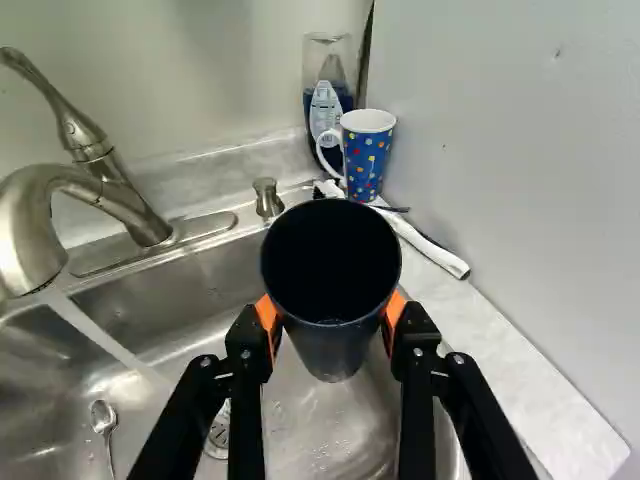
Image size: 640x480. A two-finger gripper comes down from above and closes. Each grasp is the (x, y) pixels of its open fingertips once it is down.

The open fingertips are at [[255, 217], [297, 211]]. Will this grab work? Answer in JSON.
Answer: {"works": false, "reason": "misses"}

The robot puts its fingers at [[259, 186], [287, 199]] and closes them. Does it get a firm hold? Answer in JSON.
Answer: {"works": true}

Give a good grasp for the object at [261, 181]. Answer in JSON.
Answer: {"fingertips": [[251, 200], [284, 193]]}

